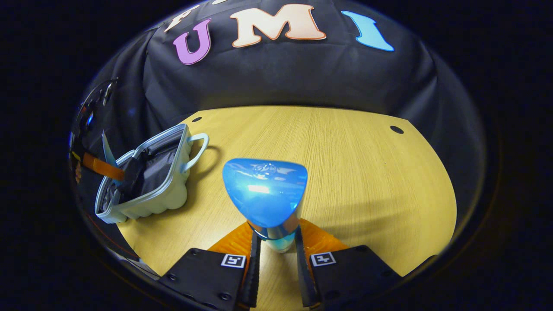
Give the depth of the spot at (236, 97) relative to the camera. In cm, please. Approx. 59.0 centimeters
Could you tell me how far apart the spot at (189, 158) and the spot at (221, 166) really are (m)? Approx. 0.135 meters
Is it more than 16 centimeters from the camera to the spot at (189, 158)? Yes
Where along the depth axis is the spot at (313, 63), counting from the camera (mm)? Approx. 380 millimeters
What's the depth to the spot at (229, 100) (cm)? Approx. 61.4 centimeters
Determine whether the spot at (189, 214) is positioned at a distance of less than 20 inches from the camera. Yes
